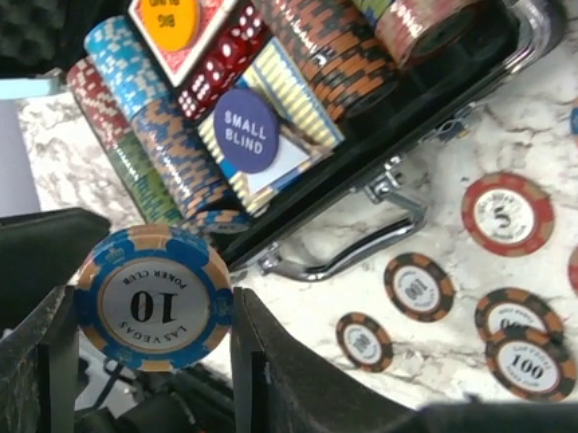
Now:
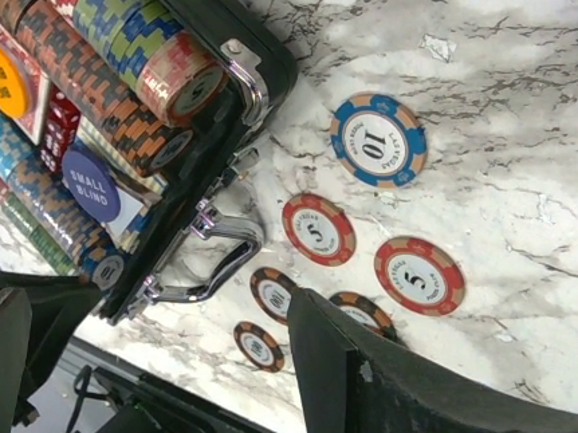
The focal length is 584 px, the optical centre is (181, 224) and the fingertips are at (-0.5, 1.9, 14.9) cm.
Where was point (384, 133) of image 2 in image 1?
out of view
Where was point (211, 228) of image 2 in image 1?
[392, 190]
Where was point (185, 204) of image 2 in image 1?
[375, 158]
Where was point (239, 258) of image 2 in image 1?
[390, 236]
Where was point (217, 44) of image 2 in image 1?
out of view
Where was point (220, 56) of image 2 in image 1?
out of view
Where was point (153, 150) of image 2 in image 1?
[365, 91]
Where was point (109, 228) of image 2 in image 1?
[244, 184]
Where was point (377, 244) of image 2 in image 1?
out of view
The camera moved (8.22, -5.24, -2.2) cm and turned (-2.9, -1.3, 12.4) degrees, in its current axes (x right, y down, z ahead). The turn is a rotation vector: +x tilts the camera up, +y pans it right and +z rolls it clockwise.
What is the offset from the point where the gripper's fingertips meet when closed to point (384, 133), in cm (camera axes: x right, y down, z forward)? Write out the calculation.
Match in image 1: out of view, so can't triangulate
Depth ≈ 22.1 cm
Right of the camera = (x − centre x) × depth ÷ focal length = (384 − 181) × 22.1 ÷ 584 = 7.7 cm
Down from the camera = (y − centre y) × depth ÷ focal length = (133 − 224) × 22.1 ÷ 584 = -3.4 cm
Offset = (right, down, depth) − fingertips = (7.7, -3.4, 22.1) − (-0.5, 1.9, 14.9) = (8.2, -5.3, 7.2) cm
Between the fingers? no
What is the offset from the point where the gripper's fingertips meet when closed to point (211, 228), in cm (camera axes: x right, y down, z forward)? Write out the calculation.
Match in image 1: (392, 190)
Lens distortion: small
Corrected for the turn = (392, 190) rotated by (2.9, 1.3, -12.4) degrees = (393, 113)
Parallax in x = 393 − 211 = 182 px
Pixels from centre = 393 − 181 = 212 px
Depth = (focal length × move right − pixels from centre × move ahead) ÷ parallax = (584 × 8.22 − 212 × (-2.2)) ÷ 182 = (4800.48 − (-466.4)) ÷ 182 = 5266.88 ÷ 182 = 28.9 cm
Right of the camera = (x − centre x) × depth ÷ focal length = (211 − 181) × 28.9 ÷ 584 = 1.5 cm
Down from the camera = (y − centre y) × depth ÷ focal length = (228 − 224) × 28.9 ÷ 584 = 0.2 cm
Offset = (right, down, depth) − fingertips = (1.5, 0.2, 28.9) − (-0.5, 1.9, 14.9) = (2.0, -1.7, 14.0) cm
Between the fingers? no
